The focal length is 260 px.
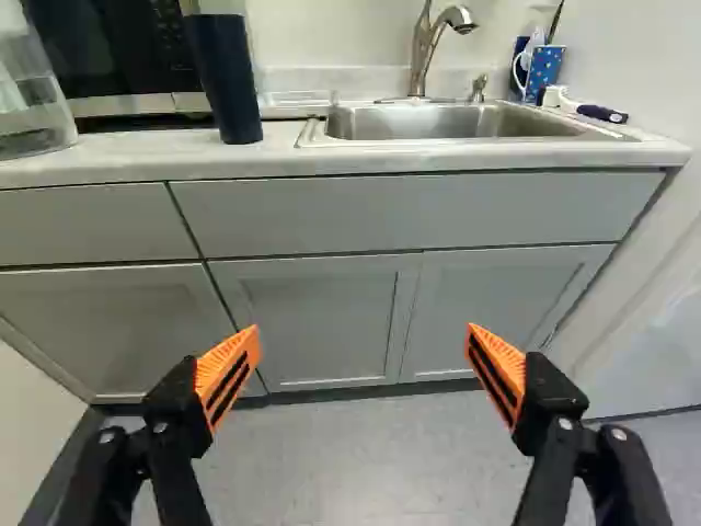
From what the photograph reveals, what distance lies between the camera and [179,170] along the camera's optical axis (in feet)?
1.37

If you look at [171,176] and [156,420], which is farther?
[171,176]

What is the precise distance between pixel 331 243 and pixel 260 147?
8.22 inches

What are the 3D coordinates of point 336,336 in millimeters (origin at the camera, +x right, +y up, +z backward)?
(-66, -177, -731)

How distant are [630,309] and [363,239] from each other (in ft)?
2.08

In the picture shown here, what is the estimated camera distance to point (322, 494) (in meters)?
0.69

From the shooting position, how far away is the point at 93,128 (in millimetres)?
544

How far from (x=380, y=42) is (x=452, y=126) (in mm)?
345

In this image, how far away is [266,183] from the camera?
439 millimetres

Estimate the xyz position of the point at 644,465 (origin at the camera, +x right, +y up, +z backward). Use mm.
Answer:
(101, -68, -88)

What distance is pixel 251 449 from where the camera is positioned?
2.499 ft

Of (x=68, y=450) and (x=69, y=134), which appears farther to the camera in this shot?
(x=68, y=450)

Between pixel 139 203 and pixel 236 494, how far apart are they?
74.9cm

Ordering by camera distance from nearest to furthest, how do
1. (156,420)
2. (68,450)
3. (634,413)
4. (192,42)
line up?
(156,420)
(192,42)
(68,450)
(634,413)

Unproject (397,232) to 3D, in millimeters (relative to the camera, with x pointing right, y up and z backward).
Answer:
(73, 81, -520)

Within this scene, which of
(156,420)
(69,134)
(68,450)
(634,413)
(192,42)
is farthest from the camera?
(634,413)

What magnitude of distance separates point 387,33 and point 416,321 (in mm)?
876

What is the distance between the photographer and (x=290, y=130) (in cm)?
52.3

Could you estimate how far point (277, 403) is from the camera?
0.86 metres

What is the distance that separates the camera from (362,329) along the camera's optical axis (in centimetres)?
72.5

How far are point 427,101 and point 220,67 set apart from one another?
627 millimetres

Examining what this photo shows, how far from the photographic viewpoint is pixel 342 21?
2.506 ft

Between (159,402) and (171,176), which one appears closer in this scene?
(159,402)
